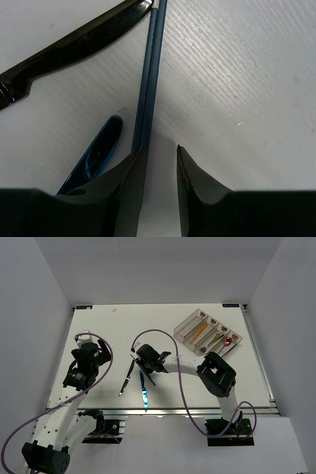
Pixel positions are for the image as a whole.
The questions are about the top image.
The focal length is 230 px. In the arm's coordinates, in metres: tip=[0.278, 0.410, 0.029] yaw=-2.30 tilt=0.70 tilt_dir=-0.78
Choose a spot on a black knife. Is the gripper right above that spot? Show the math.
Black knife: pixel (72, 38)
Spot straight below the gripper: (160, 146)
Offset right in the picture ~ -0.055 m
Offset up in the picture ~ 0.071 m
Picture right, in the arm's axes = (cos(yaw), sin(yaw)) = (cos(-2.30), sin(-2.30)) = (-0.666, -0.746)
Picture up, in the arm's axes = (-sin(yaw), cos(yaw)) = (0.746, -0.666)
Move = offset right * picture right + offset up * picture up = -0.055 * (-0.666, -0.746) + 0.071 * (0.746, -0.666) = (0.090, -0.006) m
Goal = tip + move = (0.278, 0.410) + (0.090, -0.006) = (0.368, 0.404) m
Length of the move = sqrt(0.090**2 + (-0.006)**2) = 0.090 m
Lined up (within 0.02 m)? 0.090 >= 0.02, so no
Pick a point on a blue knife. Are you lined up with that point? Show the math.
Blue knife: pixel (94, 151)
Spot straight below the gripper: (160, 146)
Offset right in the picture ~ -0.046 m
Offset up in the picture ~ -0.003 m
Picture right, in the arm's axes = (cos(yaw), sin(yaw)) = (cos(-2.30), sin(-2.30)) = (-0.666, -0.746)
Picture up, in the arm's axes = (-sin(yaw), cos(yaw)) = (0.746, -0.666)
Move = offset right * picture right + offset up * picture up = -0.046 * (-0.666, -0.746) + (-0.003) * (0.746, -0.666) = (0.028, 0.036) m
Goal = tip + move = (0.278, 0.410) + (0.028, 0.036) = (0.306, 0.446) m
Length of the move = sqrt(0.028**2 + 0.036**2) = 0.046 m
Lined up (within 0.02 m)? 0.046 >= 0.02, so no
